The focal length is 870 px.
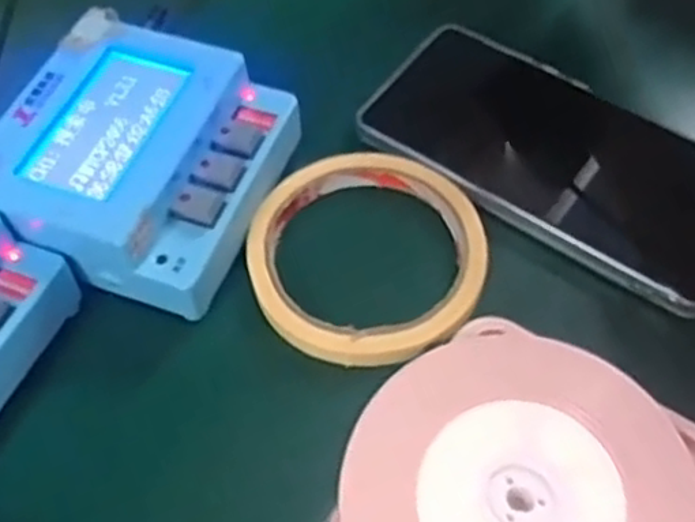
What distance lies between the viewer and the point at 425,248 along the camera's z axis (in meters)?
0.350

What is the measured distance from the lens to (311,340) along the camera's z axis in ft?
1.067

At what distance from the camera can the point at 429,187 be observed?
0.360 metres

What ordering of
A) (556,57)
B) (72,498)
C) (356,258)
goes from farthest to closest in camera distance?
1. (556,57)
2. (356,258)
3. (72,498)

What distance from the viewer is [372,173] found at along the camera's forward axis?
0.365 metres

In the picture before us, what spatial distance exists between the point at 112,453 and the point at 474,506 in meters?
0.137

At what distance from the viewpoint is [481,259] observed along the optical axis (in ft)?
1.096

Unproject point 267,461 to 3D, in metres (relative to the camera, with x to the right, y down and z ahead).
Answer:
(-0.029, 0.074, 0.324)

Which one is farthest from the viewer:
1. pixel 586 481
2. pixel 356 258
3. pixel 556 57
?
pixel 556 57

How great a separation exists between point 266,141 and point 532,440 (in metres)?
0.161

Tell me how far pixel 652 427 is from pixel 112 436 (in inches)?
7.31

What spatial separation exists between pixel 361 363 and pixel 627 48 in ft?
0.743

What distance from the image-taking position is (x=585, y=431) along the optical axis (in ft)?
0.851

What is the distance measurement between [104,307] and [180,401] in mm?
49

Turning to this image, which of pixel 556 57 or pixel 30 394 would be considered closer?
pixel 30 394

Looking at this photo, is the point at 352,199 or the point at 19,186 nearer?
the point at 19,186

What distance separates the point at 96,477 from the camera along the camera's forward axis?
31.0 centimetres

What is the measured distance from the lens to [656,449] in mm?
256

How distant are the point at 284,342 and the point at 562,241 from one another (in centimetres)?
11.7

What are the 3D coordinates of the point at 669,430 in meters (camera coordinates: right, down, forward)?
(0.096, 0.050, 0.258)

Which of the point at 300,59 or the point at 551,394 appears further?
the point at 300,59

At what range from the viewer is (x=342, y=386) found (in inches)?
13.03

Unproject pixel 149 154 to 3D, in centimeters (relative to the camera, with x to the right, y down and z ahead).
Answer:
(-7.5, -4.0, 32.7)
